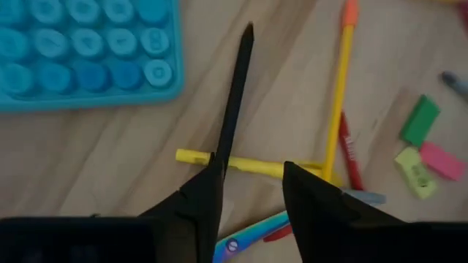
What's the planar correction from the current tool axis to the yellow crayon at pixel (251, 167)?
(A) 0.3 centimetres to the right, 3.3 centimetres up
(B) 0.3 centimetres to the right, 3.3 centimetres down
(B) 0.3 centimetres to the right, 3.3 centimetres down

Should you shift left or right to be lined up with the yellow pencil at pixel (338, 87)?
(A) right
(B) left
(A) right

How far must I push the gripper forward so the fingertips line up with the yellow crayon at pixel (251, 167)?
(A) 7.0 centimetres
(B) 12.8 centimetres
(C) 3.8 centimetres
(A) 7.0 centimetres

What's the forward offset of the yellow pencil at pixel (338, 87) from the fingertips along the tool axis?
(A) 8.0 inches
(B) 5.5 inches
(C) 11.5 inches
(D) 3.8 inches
(D) 3.8 inches

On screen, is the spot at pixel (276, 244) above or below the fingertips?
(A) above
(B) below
(B) below

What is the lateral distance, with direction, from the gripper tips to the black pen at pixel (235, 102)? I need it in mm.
10 millimetres to the left.

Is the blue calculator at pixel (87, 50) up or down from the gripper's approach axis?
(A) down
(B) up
(B) up

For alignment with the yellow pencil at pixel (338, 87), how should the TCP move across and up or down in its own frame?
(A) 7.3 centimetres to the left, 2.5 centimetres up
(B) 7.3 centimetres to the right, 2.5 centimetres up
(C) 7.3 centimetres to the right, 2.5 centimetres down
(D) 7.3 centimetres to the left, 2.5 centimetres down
(B) 7.3 centimetres to the right, 2.5 centimetres up

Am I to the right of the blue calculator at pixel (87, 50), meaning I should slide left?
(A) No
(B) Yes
(B) Yes

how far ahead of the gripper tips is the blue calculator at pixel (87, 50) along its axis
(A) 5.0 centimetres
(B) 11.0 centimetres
(A) 5.0 centimetres

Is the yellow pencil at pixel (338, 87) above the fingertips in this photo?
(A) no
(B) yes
(B) yes

